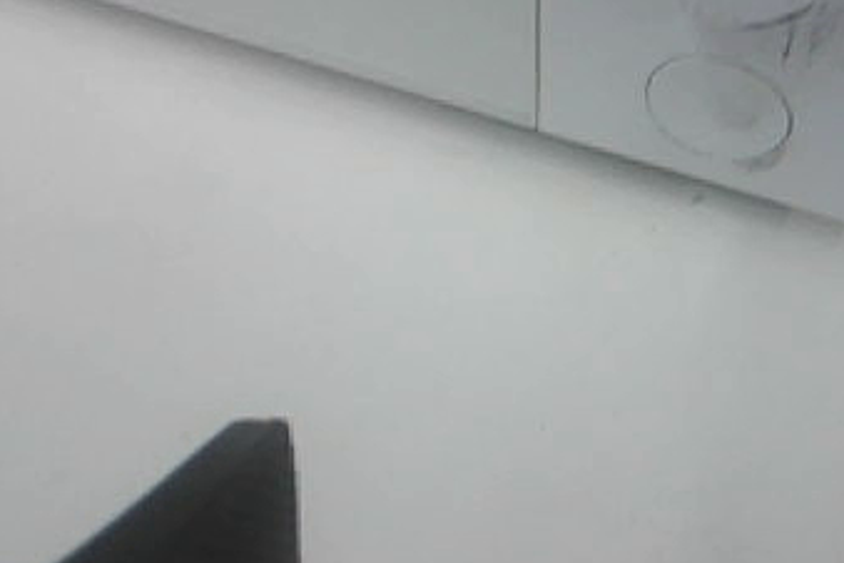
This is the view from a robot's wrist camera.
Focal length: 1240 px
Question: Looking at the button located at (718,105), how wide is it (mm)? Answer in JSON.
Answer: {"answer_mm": 35}

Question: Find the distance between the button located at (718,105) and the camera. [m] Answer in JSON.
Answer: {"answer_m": 0.296}

